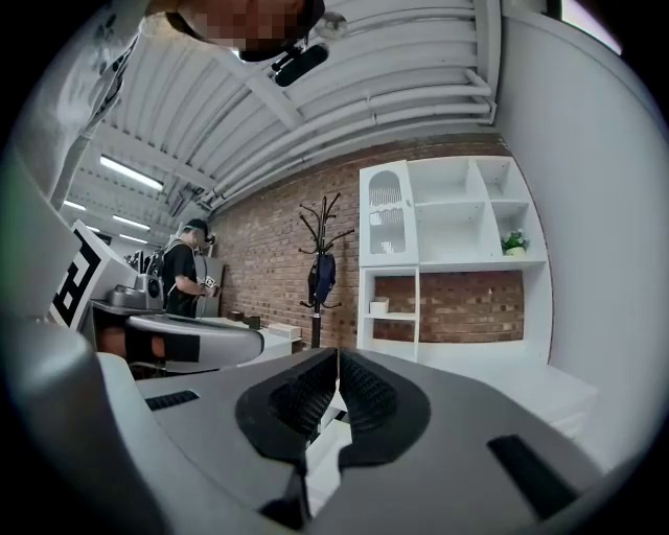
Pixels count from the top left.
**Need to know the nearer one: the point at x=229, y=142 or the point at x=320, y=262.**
the point at x=320, y=262

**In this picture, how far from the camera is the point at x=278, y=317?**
4.9 feet

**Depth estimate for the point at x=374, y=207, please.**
2.9 feet

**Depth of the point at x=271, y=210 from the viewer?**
6.1 feet

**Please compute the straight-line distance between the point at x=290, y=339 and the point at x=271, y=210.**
5.0 feet

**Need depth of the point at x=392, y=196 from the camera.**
2.8 feet

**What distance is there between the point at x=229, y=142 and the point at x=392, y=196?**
7.6 feet

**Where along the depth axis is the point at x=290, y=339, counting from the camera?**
4.0 feet

